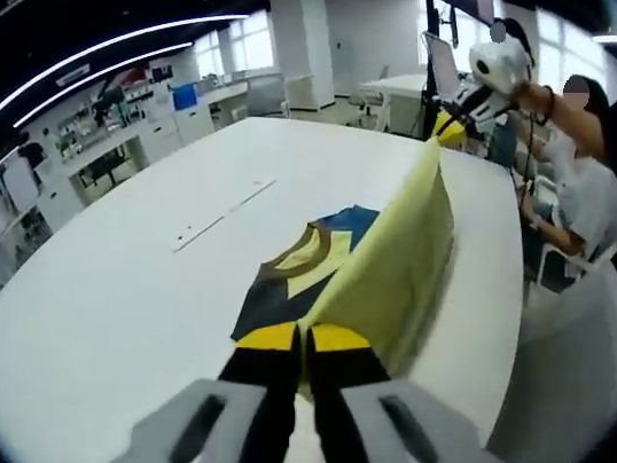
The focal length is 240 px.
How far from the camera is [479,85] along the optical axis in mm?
233

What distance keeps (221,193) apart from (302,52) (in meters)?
4.337

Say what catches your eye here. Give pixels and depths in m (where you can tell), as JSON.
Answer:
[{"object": "pale yellow garment", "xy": [392, 263]}, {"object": "white table", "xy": [117, 297], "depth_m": 0.336}, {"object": "person", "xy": [599, 148]}, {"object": "brown collar", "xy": [306, 253], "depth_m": 0.384}]

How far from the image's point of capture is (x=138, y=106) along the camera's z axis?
161.64 inches

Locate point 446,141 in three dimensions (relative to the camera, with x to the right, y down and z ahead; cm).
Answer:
(19.7, -12.4, 28.4)

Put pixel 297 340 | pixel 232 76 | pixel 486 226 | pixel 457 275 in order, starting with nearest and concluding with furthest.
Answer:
pixel 297 340 < pixel 457 275 < pixel 486 226 < pixel 232 76

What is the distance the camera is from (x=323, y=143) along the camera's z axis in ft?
2.449

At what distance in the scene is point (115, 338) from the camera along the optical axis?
271 mm

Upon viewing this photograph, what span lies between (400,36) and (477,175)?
15.313ft

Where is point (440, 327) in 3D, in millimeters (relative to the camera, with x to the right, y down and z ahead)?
(174, 127, 265)

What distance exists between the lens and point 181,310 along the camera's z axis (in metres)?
0.321

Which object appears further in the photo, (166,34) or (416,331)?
(166,34)

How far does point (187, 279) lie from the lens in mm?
369

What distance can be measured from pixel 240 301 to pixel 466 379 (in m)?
0.325

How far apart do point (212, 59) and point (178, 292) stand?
7118mm

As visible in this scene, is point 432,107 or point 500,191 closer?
point 500,191

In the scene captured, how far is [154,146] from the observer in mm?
1850

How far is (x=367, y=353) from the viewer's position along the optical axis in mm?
81
